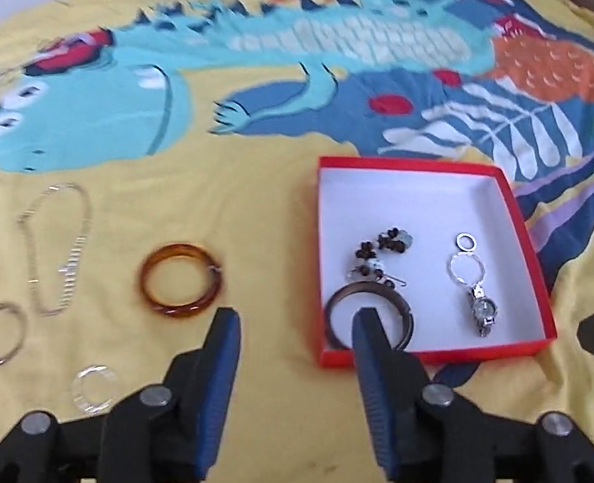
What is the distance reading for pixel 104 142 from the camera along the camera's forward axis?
46.6cm

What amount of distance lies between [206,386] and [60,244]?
1.189ft

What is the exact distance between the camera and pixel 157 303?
0.336 meters

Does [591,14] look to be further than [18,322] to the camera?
Yes

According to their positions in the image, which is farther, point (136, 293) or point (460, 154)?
point (460, 154)

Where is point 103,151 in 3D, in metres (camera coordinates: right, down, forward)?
(-0.240, -0.108, 0.456)

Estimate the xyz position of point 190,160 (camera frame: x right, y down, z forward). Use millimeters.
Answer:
(-121, -91, 447)

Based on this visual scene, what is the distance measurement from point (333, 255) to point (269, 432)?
0.169m

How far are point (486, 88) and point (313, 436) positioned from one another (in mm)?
565

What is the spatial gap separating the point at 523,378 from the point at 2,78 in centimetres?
93.6

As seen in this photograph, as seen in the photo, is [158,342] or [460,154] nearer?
[158,342]

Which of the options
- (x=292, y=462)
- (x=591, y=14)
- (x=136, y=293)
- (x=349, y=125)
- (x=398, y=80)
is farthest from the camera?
(x=591, y=14)

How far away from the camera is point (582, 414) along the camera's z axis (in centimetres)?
26.7

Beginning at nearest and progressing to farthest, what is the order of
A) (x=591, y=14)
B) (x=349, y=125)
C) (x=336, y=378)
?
1. (x=336, y=378)
2. (x=349, y=125)
3. (x=591, y=14)

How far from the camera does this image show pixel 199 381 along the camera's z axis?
0.279 feet

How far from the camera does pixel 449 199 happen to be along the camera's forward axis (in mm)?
421

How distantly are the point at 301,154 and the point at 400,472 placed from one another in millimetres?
411

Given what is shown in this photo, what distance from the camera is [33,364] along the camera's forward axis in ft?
0.960

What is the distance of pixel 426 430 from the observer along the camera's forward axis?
7.3 centimetres

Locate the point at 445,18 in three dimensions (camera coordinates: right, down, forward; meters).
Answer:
(0.315, -0.462, 0.725)

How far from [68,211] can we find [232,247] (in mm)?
192

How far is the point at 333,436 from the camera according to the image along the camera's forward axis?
27.4 centimetres

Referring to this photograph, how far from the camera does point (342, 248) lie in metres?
0.378
